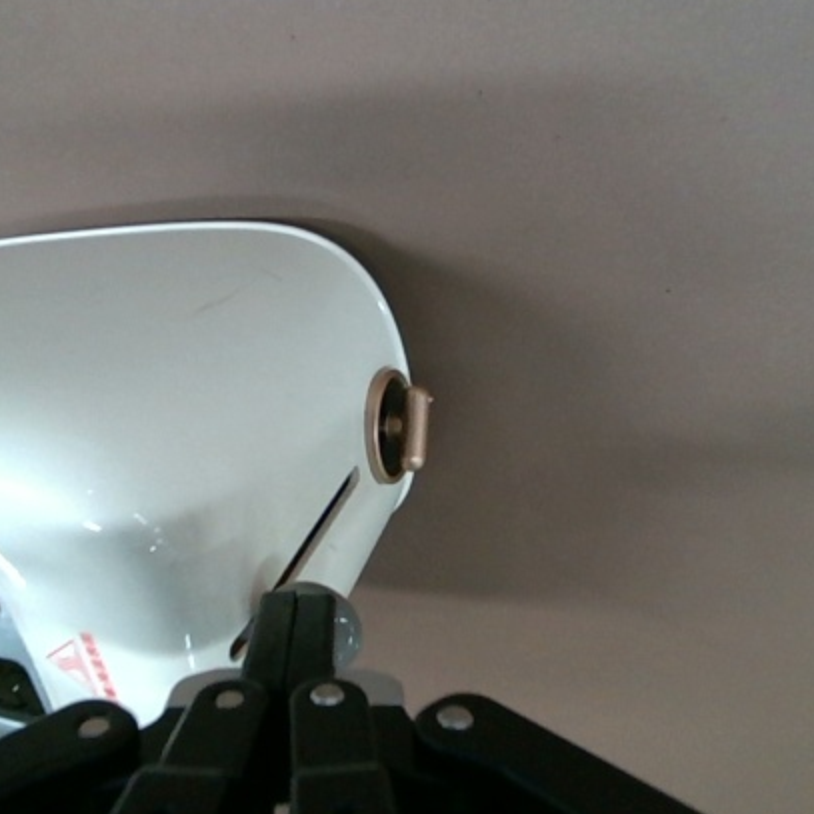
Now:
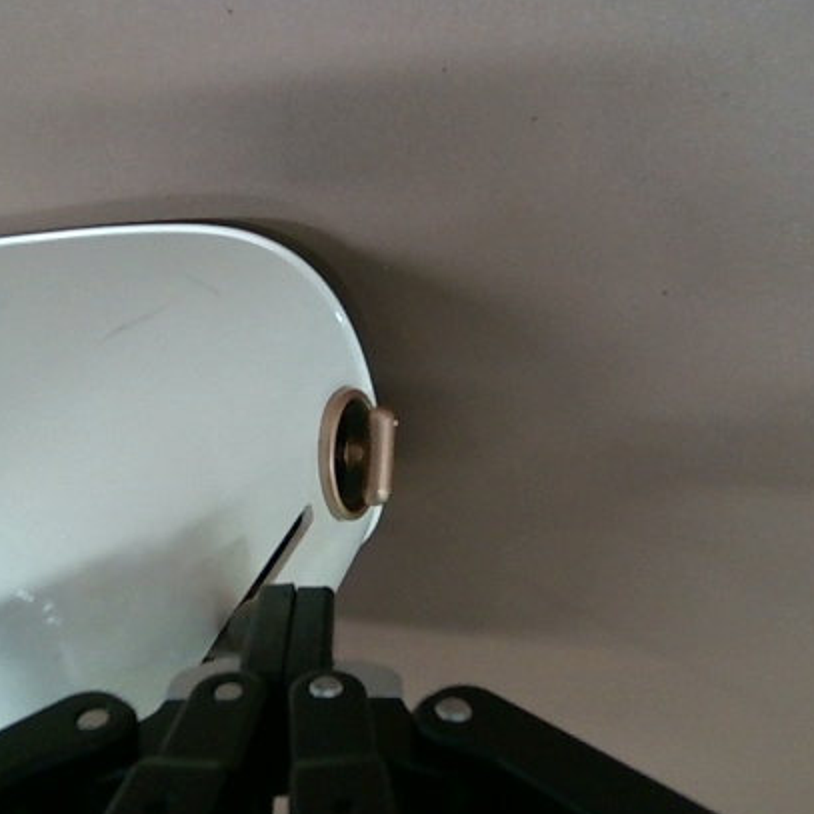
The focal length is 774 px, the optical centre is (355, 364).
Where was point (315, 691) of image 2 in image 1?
on the gripper
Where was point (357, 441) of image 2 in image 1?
[396, 414]
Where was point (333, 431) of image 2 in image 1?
[376, 405]
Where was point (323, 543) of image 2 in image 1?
[366, 502]
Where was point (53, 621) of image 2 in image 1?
[161, 542]
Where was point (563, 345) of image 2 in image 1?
[577, 335]
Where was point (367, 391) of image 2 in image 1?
[403, 371]
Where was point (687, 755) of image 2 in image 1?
[680, 711]
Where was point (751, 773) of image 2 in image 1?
[738, 728]
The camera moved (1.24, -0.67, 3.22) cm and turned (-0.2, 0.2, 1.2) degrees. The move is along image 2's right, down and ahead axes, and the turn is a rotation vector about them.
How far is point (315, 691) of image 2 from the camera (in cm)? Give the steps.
In image 1: it moves with the camera, so can't triangulate
Depth by eye: about 10.8 cm
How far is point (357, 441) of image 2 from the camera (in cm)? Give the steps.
In image 1: (396, 414)
Lens distortion: small
Corrected for the turn = (396, 414) rotated by (0.2, -0.2, -1.2) degrees = (394, 410)
Parallax in x = 394 - 357 = 37 px
Pixels from centre = 394 - 355 = 39 px
Depth = (focal length * move right - pixels from centre * move ahead) / parallax = (774 * 1.24 - 39 * 3.22) / 37 = (959.76 - 125.58) / 37 = 834.18 / 37 = 22.5 cm
